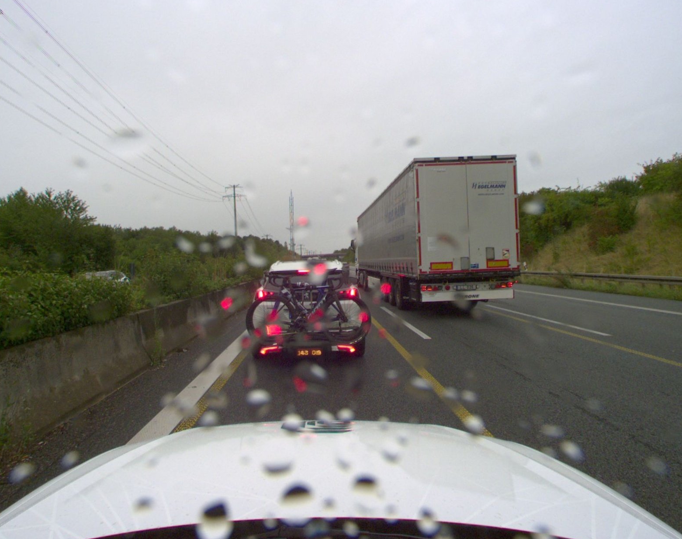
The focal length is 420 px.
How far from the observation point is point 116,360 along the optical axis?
5310 millimetres

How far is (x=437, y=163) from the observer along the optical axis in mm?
10403

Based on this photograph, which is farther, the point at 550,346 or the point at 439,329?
the point at 439,329

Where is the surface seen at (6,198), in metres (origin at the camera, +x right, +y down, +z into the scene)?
(-38.17, -7.92, 45.26)

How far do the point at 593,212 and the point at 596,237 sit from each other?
23.6 feet

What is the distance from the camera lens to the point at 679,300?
15.2 meters

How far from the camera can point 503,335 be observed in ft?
28.7

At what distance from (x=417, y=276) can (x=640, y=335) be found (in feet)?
14.7

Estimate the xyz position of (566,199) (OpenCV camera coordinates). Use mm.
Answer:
(19744, -6195, 39070)

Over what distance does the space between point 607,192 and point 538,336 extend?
117 feet

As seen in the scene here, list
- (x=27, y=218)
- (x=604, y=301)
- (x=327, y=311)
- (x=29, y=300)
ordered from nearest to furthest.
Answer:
(x=29, y=300) < (x=327, y=311) < (x=604, y=301) < (x=27, y=218)

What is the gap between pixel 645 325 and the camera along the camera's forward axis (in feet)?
32.4

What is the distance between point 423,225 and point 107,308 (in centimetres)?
743

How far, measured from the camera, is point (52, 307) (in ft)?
14.0

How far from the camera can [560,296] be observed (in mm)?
17391

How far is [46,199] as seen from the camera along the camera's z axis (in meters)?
37.2

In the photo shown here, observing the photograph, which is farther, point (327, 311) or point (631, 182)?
point (631, 182)

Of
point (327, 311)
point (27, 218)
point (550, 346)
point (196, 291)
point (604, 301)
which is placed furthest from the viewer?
point (27, 218)

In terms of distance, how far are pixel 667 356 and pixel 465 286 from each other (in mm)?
6307

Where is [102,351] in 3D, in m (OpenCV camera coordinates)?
(-2.97, 1.00, 5.05)

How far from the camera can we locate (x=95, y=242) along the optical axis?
4457 centimetres

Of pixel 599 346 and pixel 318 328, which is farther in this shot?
pixel 599 346

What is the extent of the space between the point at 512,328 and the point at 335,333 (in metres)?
5.77
